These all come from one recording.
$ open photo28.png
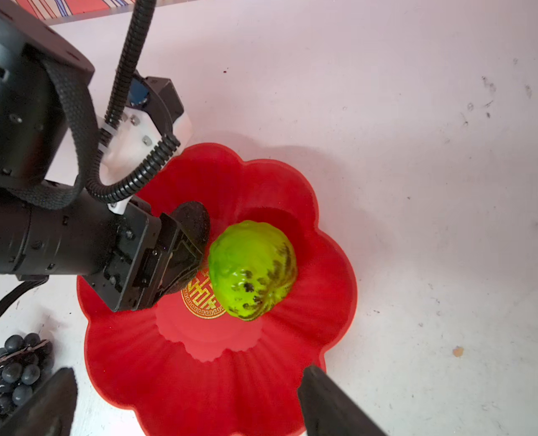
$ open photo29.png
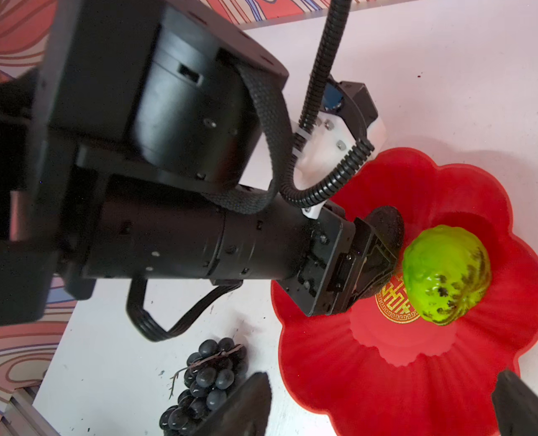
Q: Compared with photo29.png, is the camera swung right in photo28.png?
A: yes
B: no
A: A
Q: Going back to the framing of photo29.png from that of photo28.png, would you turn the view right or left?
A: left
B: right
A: A
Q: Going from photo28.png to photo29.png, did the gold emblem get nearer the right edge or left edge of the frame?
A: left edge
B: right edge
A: B
